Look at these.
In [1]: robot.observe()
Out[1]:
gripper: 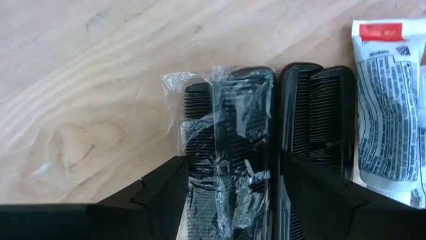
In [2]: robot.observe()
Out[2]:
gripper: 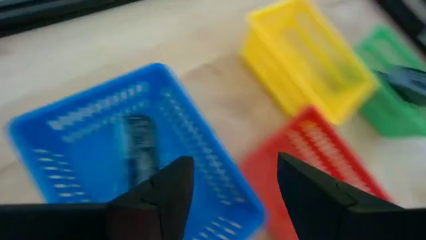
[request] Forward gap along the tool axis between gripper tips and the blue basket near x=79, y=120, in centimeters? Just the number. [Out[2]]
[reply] 6.1
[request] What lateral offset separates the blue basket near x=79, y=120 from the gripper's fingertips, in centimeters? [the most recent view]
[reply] 11.6 left
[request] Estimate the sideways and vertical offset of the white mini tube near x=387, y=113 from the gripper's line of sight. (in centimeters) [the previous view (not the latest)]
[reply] 6.9 right, 2.5 up
